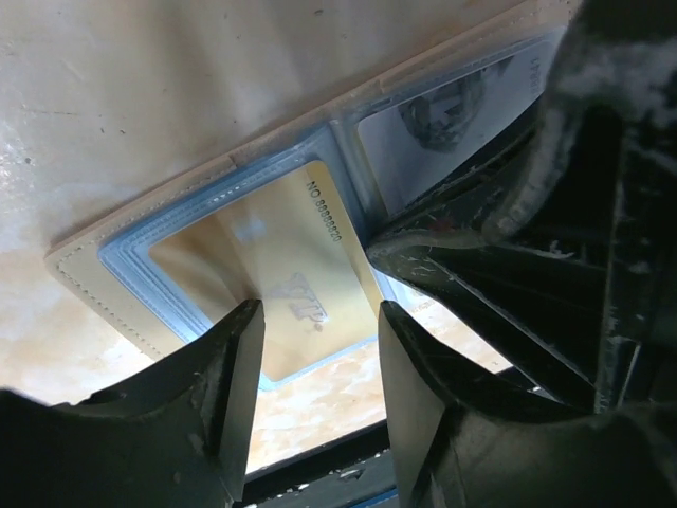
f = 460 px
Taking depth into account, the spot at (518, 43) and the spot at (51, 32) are 11.6 cm apart.
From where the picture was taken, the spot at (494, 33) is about 12.4 cm away.
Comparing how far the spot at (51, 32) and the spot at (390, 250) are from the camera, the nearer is the spot at (51, 32).
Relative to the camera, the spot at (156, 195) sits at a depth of 12.1 cm.
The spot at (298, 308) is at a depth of 16.0 cm.
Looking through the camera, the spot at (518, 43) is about 12.8 cm away.
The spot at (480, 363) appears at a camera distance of 24.6 cm.
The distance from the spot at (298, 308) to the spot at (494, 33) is 10.3 cm.
